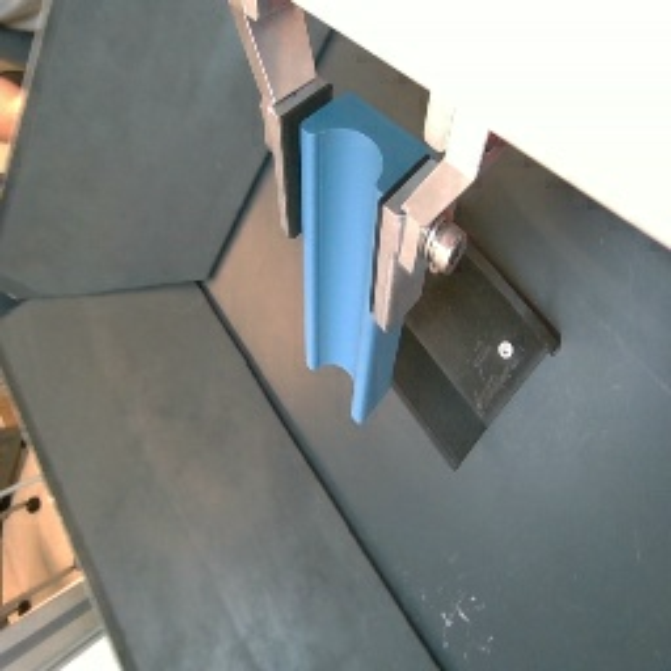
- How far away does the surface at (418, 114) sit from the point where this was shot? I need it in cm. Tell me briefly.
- About 35 cm from the camera.
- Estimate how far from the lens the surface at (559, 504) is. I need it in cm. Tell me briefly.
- 31 cm from the camera.
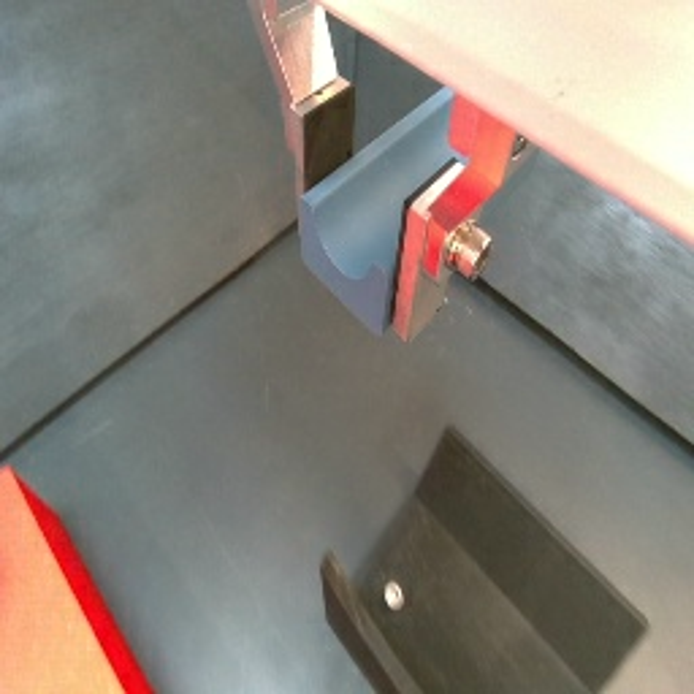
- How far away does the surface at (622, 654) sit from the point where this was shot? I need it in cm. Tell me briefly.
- About 21 cm from the camera.
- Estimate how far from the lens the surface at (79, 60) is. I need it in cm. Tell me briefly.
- 30 cm from the camera.
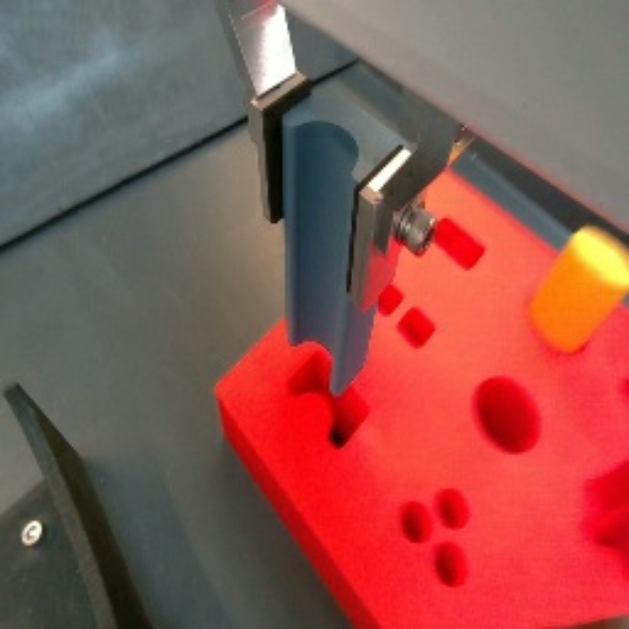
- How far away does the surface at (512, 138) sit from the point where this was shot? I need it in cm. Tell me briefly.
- About 6 cm from the camera.
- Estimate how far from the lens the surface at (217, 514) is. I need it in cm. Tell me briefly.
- 23 cm from the camera.
